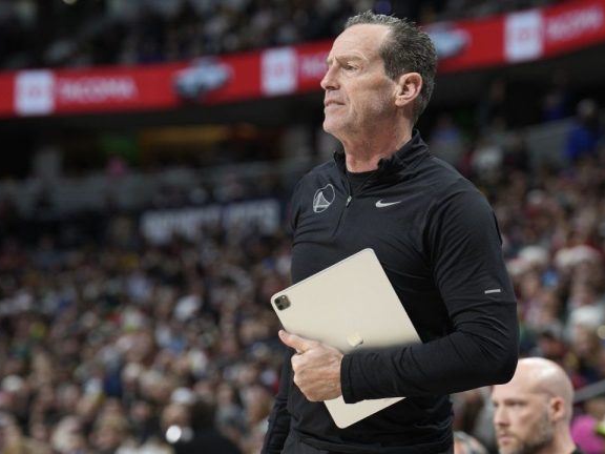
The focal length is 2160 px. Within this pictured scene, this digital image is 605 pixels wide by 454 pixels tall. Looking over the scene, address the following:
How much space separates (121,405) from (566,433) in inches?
554

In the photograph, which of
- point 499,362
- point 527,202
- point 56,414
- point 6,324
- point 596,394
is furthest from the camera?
point 6,324

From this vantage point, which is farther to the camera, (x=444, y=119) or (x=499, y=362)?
(x=444, y=119)

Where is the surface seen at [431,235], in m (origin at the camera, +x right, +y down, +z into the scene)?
(0.24, 0.02, 4.07)

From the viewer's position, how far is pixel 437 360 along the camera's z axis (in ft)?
12.8

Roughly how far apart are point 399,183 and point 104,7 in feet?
147

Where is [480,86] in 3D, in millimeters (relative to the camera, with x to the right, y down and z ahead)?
(3233, -2547, 39245)

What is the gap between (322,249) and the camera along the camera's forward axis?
14.2 feet

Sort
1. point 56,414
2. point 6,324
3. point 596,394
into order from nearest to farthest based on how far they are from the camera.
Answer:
point 596,394 < point 56,414 < point 6,324

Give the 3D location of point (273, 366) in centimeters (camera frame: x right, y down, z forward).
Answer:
(-25, 120, 1858)

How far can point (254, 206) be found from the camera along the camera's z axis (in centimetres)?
3673

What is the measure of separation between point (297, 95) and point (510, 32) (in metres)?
8.88

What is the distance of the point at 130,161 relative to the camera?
51647 mm

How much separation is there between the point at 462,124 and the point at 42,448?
25.7 m

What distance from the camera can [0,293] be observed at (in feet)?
114

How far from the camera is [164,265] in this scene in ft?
108

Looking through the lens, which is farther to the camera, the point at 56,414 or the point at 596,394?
the point at 56,414

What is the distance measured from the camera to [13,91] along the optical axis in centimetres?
4163

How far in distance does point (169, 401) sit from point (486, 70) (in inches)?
772

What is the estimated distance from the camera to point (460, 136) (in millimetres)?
36220

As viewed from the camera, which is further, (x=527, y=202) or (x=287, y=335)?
(x=527, y=202)

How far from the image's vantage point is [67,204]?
44.4m

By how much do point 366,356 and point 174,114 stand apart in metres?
41.5
